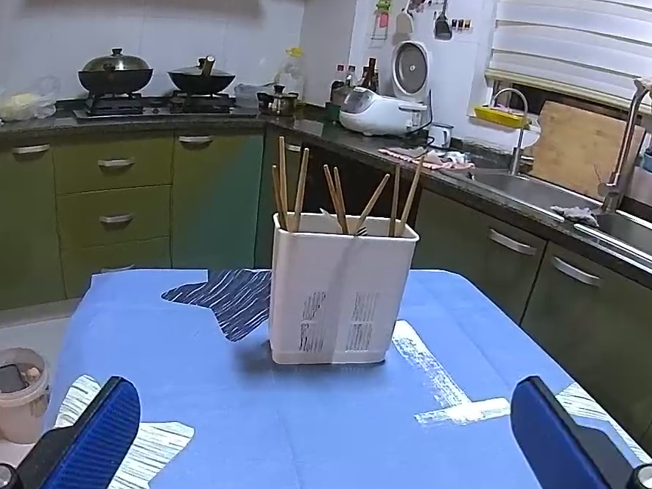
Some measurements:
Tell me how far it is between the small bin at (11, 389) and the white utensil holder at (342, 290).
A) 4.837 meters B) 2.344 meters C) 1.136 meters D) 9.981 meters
C
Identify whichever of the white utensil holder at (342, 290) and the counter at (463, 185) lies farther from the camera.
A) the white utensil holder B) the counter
B
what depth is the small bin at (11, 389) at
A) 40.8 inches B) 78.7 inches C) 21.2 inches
A
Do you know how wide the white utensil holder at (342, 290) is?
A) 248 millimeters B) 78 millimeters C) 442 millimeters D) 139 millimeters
D
